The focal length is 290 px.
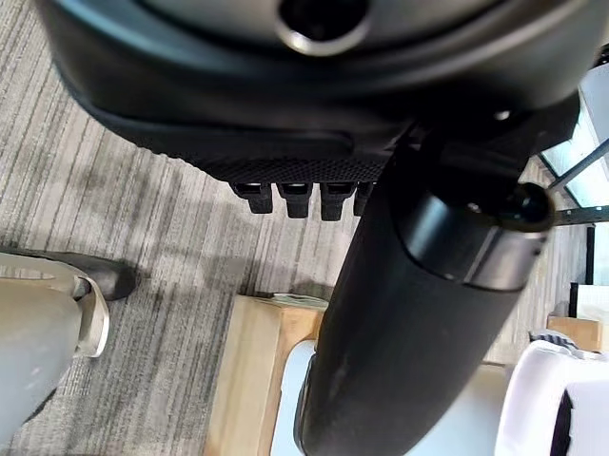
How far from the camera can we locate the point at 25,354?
0.145 meters

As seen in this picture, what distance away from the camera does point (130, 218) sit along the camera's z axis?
0.466 m

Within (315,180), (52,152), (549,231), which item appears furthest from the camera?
(52,152)

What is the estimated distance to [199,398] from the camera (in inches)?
19.86

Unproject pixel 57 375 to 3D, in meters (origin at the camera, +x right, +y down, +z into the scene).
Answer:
(-0.162, 0.085, 0.176)

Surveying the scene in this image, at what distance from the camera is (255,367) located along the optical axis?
456 millimetres

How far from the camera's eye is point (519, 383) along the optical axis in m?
0.194

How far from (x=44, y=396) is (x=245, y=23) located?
235mm

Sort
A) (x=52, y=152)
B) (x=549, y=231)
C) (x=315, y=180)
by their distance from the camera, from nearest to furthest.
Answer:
(x=549, y=231) < (x=315, y=180) < (x=52, y=152)

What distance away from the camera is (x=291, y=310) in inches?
17.71

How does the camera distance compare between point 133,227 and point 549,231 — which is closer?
point 549,231

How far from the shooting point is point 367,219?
0.221ft

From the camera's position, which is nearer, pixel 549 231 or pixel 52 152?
pixel 549 231

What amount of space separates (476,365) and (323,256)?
60.9 cm

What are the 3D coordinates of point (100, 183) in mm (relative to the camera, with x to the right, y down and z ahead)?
(-341, -86, 448)

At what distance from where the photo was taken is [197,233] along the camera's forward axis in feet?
1.705

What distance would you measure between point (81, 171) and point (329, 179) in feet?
1.680

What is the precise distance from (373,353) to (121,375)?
20.78 inches

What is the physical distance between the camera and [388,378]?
0.071 meters

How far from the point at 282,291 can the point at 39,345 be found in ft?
1.521

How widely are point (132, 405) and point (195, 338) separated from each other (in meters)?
0.128

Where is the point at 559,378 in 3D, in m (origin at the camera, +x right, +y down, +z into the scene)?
(0.163, 0.095, 0.193)

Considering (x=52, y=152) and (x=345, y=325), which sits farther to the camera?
(x=52, y=152)
